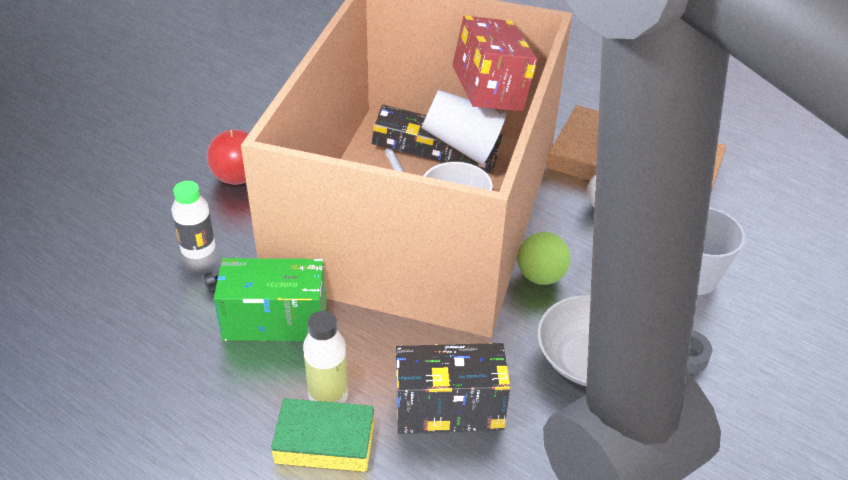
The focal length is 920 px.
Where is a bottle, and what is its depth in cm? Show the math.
Pixel: (325, 359)
Edge pixels: (304, 358), (345, 356)
Apparent size = sqrt((345 - 304)^2 + (358 - 356)^2) = 41 px
Physical size: about 4.3 cm
Depth = focal length * physical size / apparent size = 920 * 4.3 / 41 = 96.5 cm
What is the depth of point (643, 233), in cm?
60.5
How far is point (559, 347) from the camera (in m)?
1.089
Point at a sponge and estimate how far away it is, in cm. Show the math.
Pixel: (323, 434)
Edge pixels: (275, 430), (371, 438)
Apparent size = sqrt((371 - 275)^2 + (438 - 430)^2) = 96 px
Physical size: about 10.1 cm
Depth = focal length * physical size / apparent size = 920 * 10.1 / 96 = 96.8 cm
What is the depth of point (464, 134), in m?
1.227
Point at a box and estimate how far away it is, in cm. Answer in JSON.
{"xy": [493, 63], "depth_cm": 114.0}
